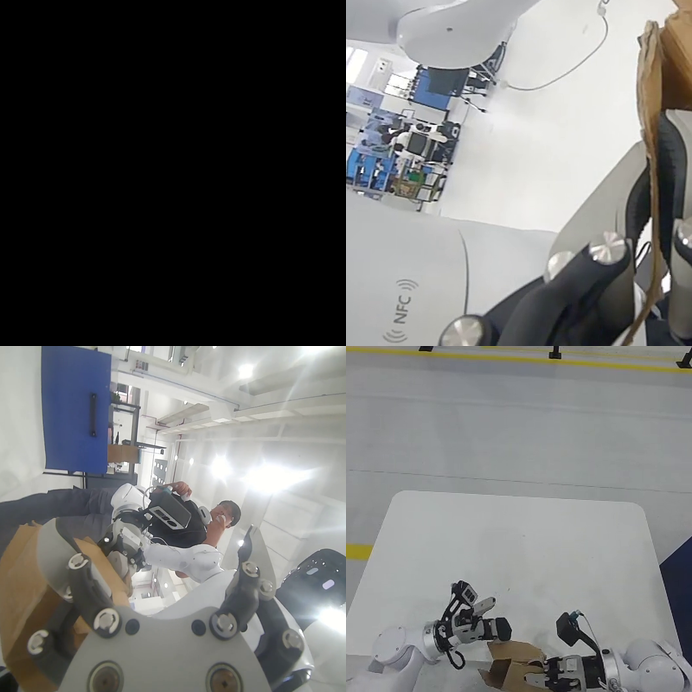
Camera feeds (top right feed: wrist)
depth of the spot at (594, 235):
0.09 m.
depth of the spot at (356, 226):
0.29 m.
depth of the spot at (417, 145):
5.89 m.
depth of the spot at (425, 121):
5.99 m.
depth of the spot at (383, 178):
5.75 m.
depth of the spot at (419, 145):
5.90 m.
